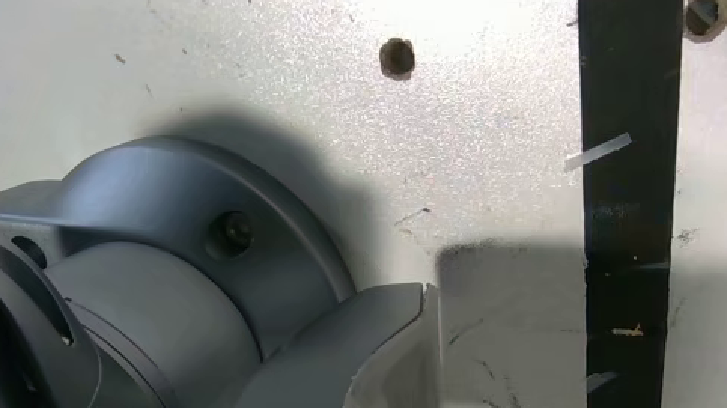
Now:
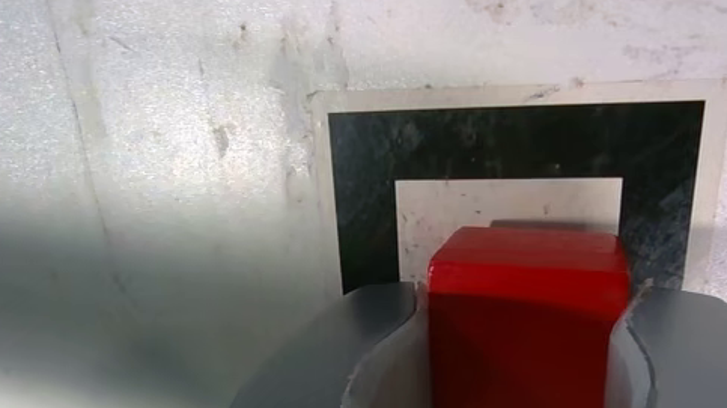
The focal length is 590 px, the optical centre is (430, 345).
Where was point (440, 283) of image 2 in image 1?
moved
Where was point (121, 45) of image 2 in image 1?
out of view
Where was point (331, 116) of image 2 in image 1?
out of view
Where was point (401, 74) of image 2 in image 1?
out of view
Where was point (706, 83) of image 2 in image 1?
out of view
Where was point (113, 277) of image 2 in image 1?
out of view
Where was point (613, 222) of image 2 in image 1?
out of view
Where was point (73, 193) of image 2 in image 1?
out of view
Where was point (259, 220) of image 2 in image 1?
out of view
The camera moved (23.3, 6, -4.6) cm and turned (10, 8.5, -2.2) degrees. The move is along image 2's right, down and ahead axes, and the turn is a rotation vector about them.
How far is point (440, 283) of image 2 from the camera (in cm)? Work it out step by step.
Same point in image 1: it moved, so can't triangulate
Depth by eye ~ 12.0 cm
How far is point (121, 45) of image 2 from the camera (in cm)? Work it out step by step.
Same point in image 1: out of view, so can't triangulate
Depth by eye ~ 16.5 cm
